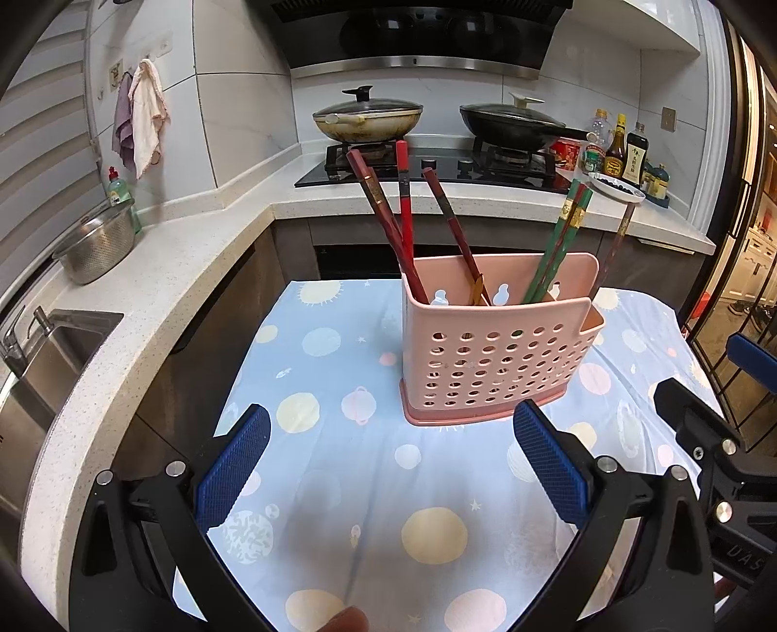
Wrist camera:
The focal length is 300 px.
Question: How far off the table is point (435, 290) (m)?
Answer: about 0.112 meters

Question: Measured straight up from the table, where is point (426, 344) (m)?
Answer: about 0.109 meters

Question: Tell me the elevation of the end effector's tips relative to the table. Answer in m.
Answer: about 0.148 meters

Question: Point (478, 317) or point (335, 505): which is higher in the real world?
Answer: point (478, 317)

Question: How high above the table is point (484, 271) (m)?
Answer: about 0.126 meters

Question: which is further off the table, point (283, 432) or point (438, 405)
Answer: point (438, 405)

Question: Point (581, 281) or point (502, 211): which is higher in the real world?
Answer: point (581, 281)

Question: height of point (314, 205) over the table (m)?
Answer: about 0.038 meters

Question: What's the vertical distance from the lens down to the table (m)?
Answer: about 0.261 meters

